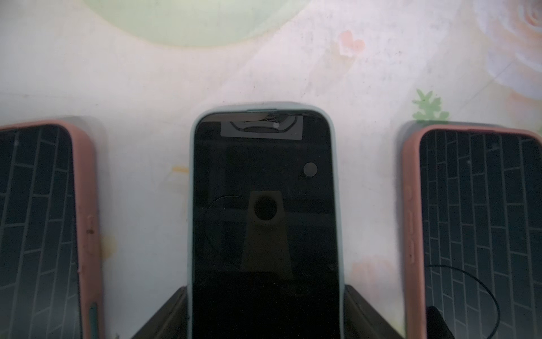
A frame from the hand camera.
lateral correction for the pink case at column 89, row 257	Left
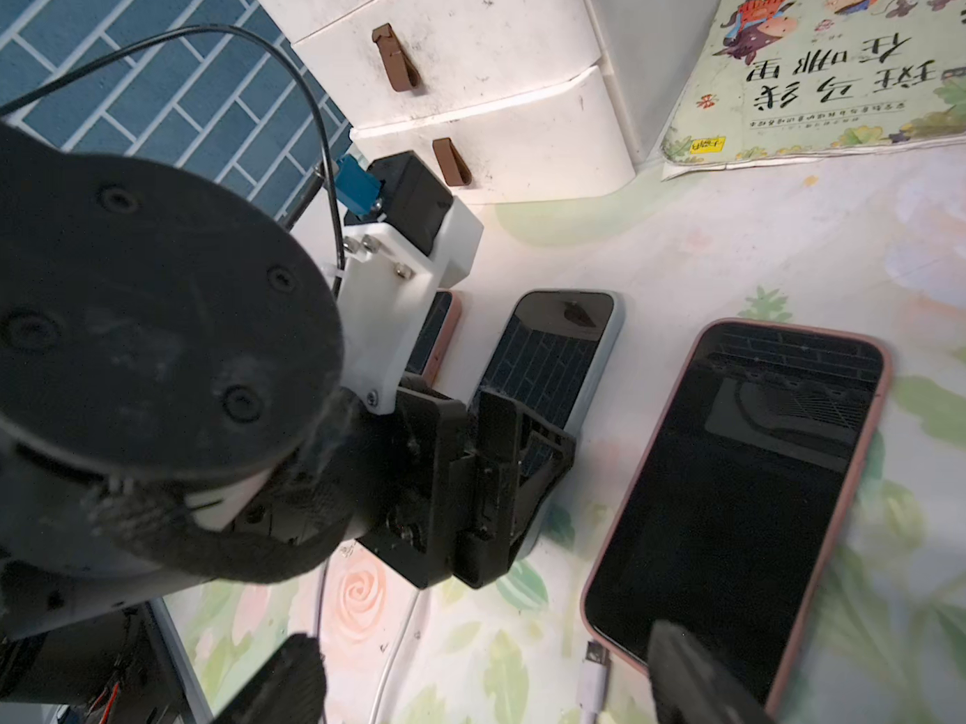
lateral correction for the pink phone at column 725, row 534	Right
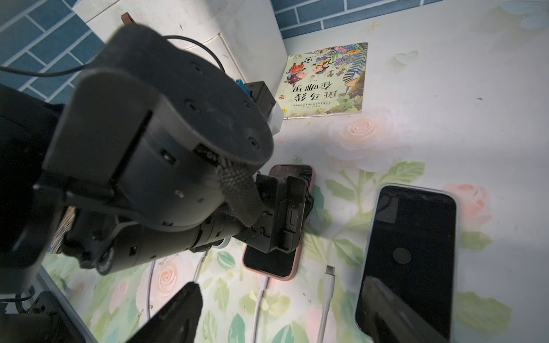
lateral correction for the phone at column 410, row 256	Right
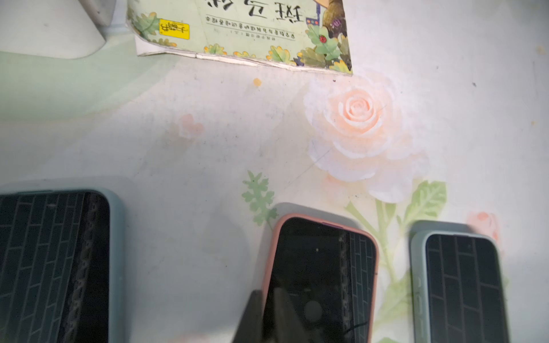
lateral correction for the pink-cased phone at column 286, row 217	Right
